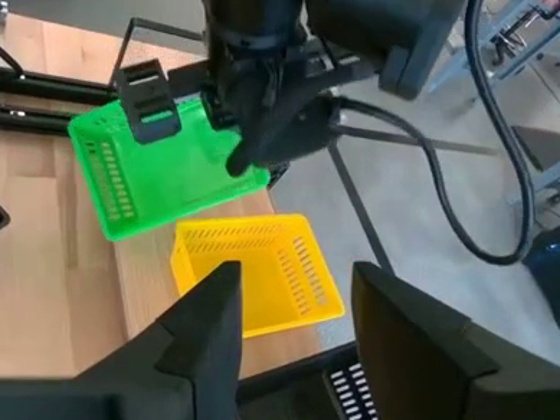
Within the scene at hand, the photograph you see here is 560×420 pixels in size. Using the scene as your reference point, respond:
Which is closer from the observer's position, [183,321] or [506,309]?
[183,321]

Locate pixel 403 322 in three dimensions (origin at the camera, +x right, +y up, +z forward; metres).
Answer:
(0.020, -0.019, 0.079)

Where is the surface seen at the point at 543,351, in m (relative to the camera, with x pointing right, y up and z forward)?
(1.253, -0.678, 2.324)

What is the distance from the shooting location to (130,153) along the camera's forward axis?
444mm

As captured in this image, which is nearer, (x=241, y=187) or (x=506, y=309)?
(x=241, y=187)

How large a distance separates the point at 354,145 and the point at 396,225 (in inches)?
18.74

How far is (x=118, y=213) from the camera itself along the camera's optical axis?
0.419 meters

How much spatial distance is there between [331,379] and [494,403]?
44.0 centimetres

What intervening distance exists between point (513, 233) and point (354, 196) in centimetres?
116.9

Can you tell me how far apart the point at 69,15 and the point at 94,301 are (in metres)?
1.732

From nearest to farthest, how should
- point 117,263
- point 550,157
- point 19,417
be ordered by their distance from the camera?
point 19,417 < point 117,263 < point 550,157

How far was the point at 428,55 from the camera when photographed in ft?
0.755

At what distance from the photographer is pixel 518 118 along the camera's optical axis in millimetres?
3726

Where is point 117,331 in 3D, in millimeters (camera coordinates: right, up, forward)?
(-154, -115, 431)

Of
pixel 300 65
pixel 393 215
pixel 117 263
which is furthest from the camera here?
pixel 393 215

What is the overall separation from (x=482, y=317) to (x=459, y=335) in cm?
237.9

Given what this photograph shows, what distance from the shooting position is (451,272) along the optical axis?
228.4cm

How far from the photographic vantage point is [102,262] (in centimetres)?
46.1

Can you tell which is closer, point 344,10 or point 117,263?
point 344,10

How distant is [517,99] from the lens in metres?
3.967

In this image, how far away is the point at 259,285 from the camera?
477 mm

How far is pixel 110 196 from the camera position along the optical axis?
0.423 metres

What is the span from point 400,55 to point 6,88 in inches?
17.78
